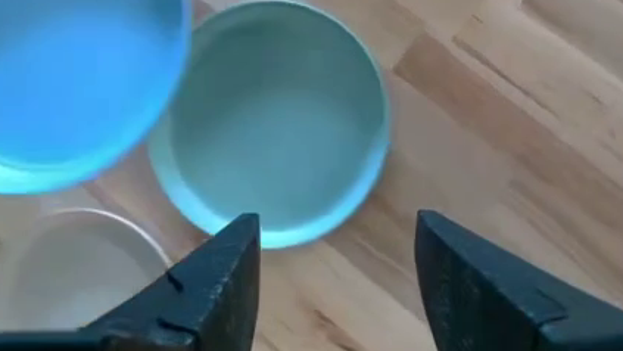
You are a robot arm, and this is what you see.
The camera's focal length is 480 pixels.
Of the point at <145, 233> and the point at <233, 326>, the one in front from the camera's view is the point at <233, 326>.
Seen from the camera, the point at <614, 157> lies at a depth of 34 centimeters.
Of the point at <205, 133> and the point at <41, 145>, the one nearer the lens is the point at <41, 145>.
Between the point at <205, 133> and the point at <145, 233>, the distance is 9 centimeters.
